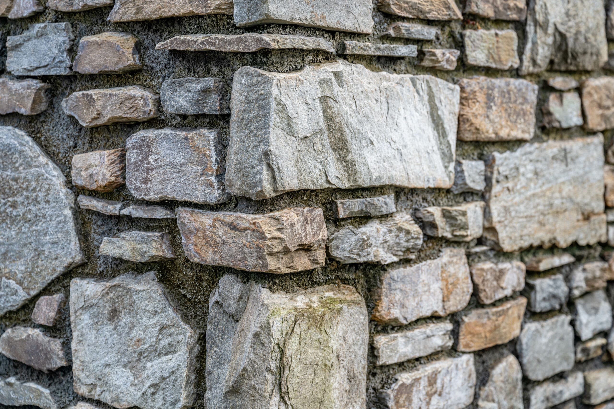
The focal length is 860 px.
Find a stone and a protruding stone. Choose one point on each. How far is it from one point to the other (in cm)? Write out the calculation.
Stone: pixel (338, 130), depth ≈ 151.9 cm
Protruding stone: pixel (255, 239), depth ≈ 142.7 cm
Gap in the image plane ≈ 23.6 cm
Depth gap = 151.9 - 142.7 = 9.2 cm
Straight-line distance = √(gap in the image plane² + depth gap²) = √(23.6² + 9.2²) = 25.3 cm
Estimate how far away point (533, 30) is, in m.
1.954
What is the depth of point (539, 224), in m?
1.974
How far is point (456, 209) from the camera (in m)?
1.774
